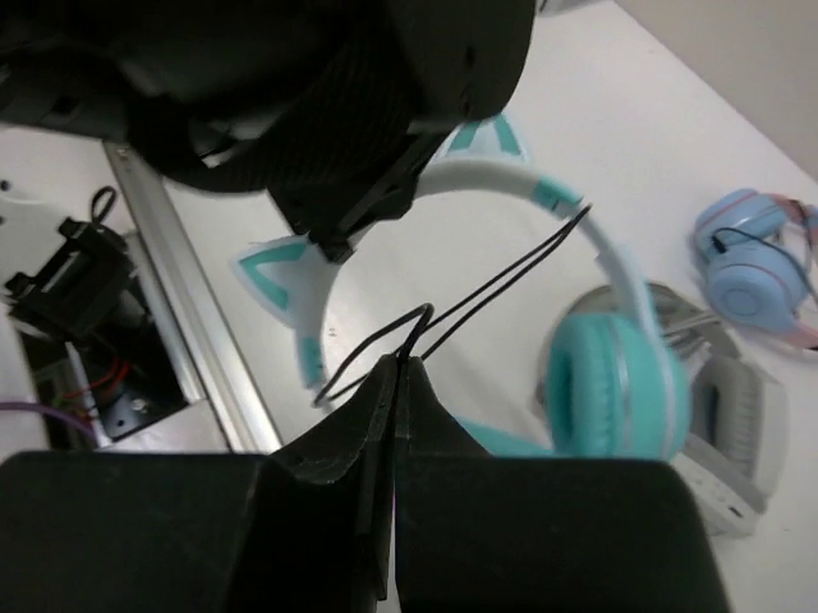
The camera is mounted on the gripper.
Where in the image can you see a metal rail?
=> (192,319)
